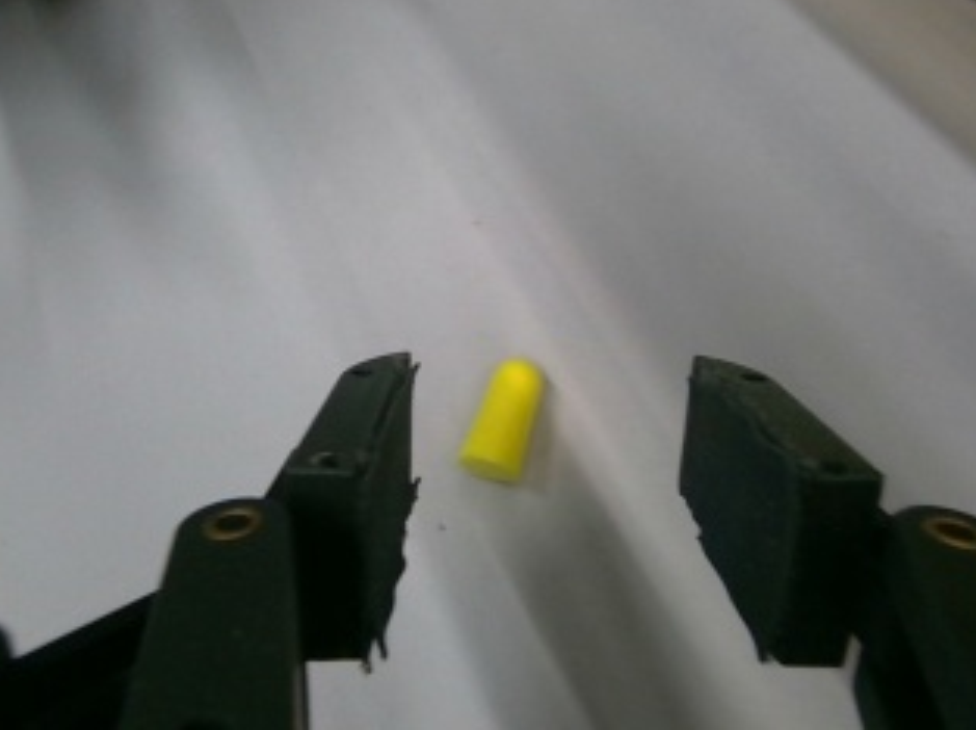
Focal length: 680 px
the small yellow earplug length - 25 millimeters.
the small yellow earplug grip opening - 12 millimeters.
